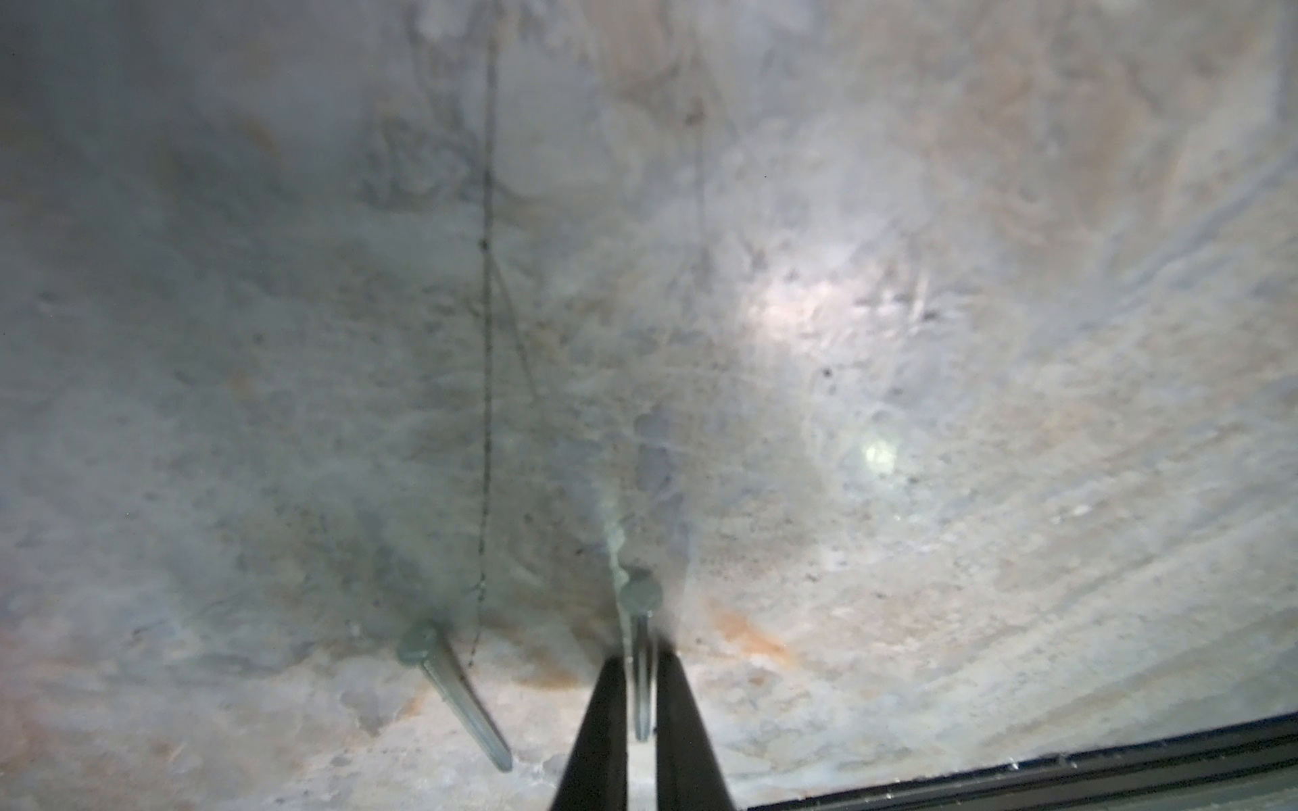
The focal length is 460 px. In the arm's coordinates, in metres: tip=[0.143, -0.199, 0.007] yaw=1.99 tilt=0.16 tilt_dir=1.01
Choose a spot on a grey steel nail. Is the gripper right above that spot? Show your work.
Grey steel nail: pixel (637, 603)
Where the gripper would land: (640, 671)
Error right in the image ≈ -0.001 m
Error up in the image ≈ 0.025 m
Image right, in the arm's axes = (cos(yaw), sin(yaw)) = (cos(1.99), sin(1.99)) = (-0.407, 0.913)
Image up, in the arm's axes = (-sin(yaw), cos(yaw)) = (-0.913, -0.407)
Move = error right * image right + error up * image up = -0.001 * (-0.407, 0.913) + 0.025 * (-0.913, -0.407) = (-0.022, -0.011) m
New position = tip + move = (0.143, -0.199) + (-0.022, -0.011) = (0.121, -0.210) m
Distance to move = sqrt((-0.022)^2 + (-0.011)^2) = 0.025 m
Lined up (within 0.02 m)? 0.025 >= 0.02, so no
